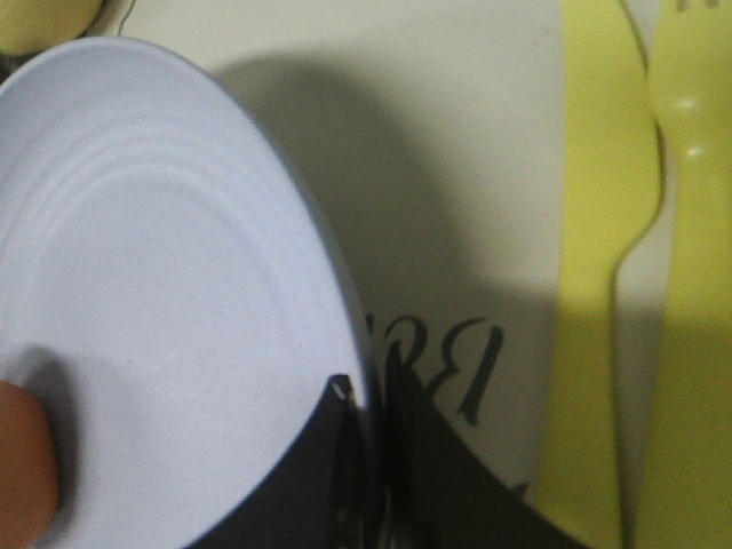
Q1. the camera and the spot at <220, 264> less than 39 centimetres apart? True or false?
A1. true

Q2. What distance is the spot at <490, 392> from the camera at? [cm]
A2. 15.2 centimetres

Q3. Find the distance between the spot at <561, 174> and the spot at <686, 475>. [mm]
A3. 77 millimetres

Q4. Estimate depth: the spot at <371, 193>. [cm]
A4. 18.2 centimetres

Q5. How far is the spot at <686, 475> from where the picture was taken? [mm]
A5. 122 millimetres

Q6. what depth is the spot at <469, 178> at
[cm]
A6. 16.5 centimetres

